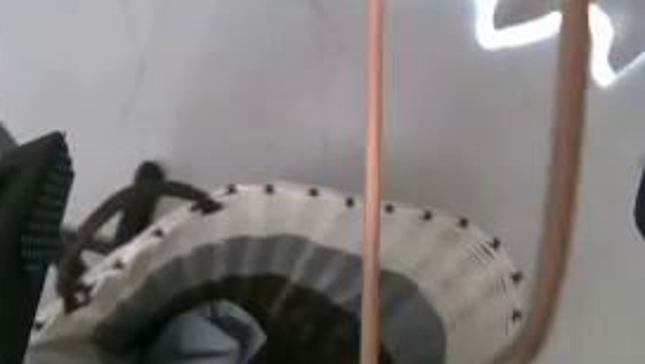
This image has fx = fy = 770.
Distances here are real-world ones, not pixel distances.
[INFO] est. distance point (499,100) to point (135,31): 58.2 cm
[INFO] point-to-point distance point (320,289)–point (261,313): 13.7 cm
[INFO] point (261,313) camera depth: 101.6 cm
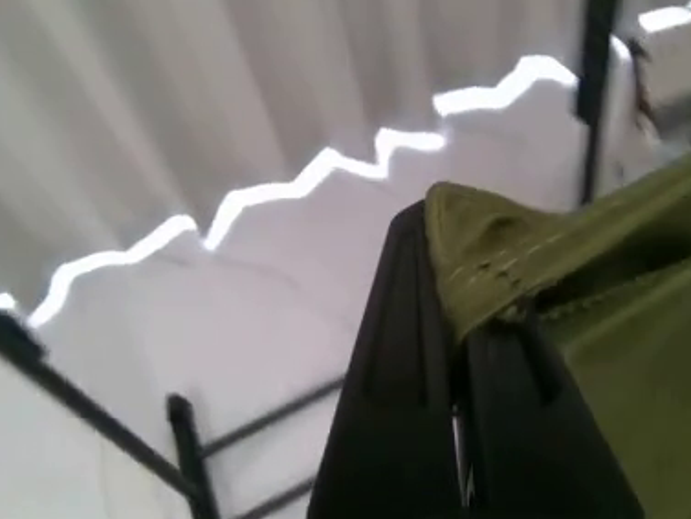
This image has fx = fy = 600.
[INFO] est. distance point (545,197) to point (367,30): 52.8 cm
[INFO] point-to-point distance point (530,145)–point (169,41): 83.8 cm
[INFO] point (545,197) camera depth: 126.1 cm
